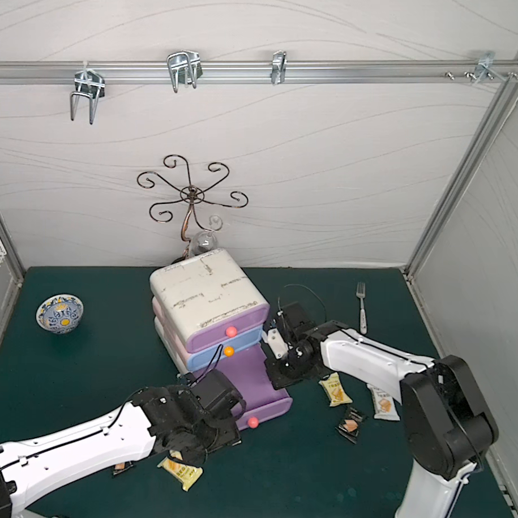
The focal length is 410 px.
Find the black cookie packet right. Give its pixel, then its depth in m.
(349, 427), 0.909 m
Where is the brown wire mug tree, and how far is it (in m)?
(195, 198), 0.943 m
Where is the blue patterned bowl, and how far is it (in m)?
(59, 313), 1.103 m
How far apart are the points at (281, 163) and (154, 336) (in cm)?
53.1
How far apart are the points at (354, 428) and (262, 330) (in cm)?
29.1
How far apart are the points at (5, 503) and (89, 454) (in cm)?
10.3
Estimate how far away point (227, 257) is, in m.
0.955
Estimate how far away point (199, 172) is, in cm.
99.4
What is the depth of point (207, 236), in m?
0.953
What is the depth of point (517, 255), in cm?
87.2
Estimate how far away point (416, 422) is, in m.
0.502
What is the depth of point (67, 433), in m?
0.487
